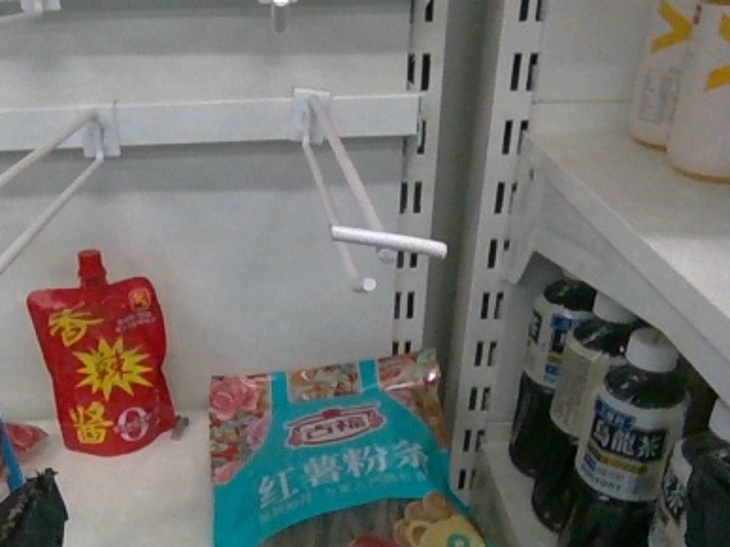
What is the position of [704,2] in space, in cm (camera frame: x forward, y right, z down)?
(48.0, 20.0, -16.0)

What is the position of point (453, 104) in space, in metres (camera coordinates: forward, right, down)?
(0.630, 0.070, -0.134)

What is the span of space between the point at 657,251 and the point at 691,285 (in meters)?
0.038

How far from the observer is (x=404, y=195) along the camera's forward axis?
0.633 metres

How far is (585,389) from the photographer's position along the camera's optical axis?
1.819ft

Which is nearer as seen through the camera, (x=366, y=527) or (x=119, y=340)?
(x=366, y=527)

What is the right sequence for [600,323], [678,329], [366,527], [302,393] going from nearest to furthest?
[678,329], [366,527], [600,323], [302,393]

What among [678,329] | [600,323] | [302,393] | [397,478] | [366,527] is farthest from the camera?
[302,393]

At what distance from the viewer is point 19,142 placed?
1.705ft

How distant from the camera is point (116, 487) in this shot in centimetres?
57.5

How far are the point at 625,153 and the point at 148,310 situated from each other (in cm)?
36.9

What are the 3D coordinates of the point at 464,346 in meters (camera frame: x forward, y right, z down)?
(0.698, 0.090, 0.068)

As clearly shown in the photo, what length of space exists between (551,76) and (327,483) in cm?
34.8

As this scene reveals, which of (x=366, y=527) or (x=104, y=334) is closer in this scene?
(x=366, y=527)

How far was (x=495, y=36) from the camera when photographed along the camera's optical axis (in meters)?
0.590

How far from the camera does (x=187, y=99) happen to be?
0.550m

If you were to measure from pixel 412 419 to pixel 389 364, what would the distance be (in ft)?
0.285

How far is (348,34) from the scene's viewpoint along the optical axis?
55.9cm

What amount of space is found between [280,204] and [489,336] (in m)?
0.230

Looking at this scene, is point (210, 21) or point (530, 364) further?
point (530, 364)

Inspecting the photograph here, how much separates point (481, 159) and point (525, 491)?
0.957ft

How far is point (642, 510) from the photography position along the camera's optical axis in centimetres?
51.5

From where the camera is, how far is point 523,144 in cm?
61.1
